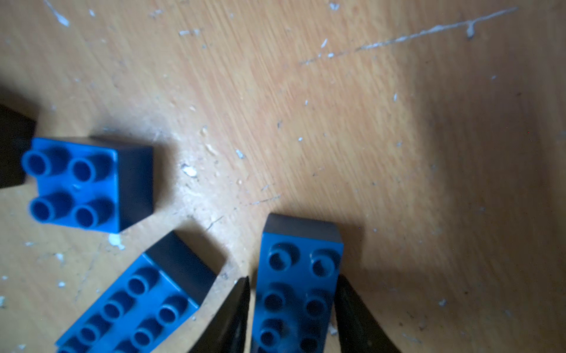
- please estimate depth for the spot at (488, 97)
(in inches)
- The spot at (488, 97) sits about 3.1 in away.
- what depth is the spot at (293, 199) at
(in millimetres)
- Roughly 90 mm from the viewpoint.
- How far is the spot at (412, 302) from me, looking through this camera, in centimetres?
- The camera is 9.7 cm from the spot at (412, 302).
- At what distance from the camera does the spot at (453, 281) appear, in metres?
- The camera is 0.094 m from the spot at (453, 281).
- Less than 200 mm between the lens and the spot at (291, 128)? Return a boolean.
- True
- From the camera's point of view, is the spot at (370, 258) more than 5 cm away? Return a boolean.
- True
